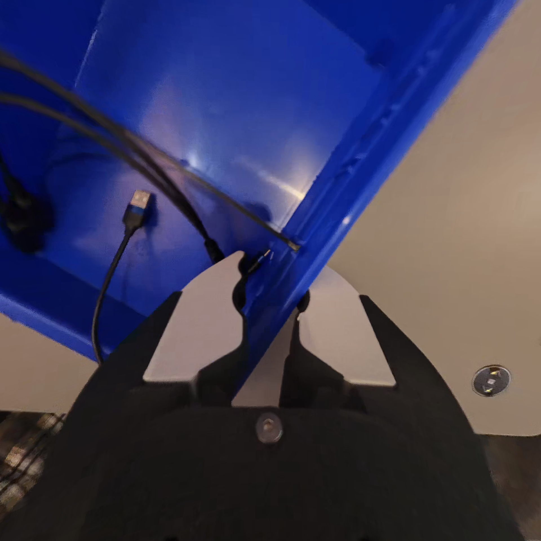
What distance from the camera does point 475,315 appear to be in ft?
0.656

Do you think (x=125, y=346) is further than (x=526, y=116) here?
No

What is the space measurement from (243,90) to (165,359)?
7.16 inches

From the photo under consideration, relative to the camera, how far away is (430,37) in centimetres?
10.8

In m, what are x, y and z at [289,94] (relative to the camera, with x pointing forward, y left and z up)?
(0.162, -0.013, 0.125)

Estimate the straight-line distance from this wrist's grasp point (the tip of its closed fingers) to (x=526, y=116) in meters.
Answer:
0.208

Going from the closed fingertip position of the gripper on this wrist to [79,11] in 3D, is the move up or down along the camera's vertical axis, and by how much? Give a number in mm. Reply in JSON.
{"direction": "up", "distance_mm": 155}

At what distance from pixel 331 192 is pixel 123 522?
0.132 m

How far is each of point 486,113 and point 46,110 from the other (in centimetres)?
28.6

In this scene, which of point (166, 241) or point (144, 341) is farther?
point (166, 241)

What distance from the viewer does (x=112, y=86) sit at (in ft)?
0.535

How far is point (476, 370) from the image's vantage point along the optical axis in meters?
0.213

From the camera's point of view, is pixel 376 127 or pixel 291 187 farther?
pixel 291 187

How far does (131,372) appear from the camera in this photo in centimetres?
6.3

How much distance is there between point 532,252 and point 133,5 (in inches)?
13.68

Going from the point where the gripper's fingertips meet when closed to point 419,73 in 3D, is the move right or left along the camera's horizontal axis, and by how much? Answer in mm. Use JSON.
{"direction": "right", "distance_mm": 64}

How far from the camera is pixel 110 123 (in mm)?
133

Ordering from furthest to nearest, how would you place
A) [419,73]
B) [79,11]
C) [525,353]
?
[525,353] → [79,11] → [419,73]

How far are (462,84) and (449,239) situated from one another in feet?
0.354

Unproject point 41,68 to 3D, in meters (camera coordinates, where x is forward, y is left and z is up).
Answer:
(0.142, 0.144, 0.127)

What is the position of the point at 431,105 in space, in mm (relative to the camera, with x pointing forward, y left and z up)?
(79, -56, 58)

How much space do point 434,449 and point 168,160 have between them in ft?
0.659

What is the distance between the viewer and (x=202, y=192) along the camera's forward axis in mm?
180

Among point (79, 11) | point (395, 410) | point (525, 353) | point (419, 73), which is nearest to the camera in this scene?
point (395, 410)

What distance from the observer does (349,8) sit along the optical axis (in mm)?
136

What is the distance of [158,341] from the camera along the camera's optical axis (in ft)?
0.237

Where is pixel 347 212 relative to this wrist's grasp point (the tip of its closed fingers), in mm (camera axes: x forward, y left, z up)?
(-54, -30, 13)
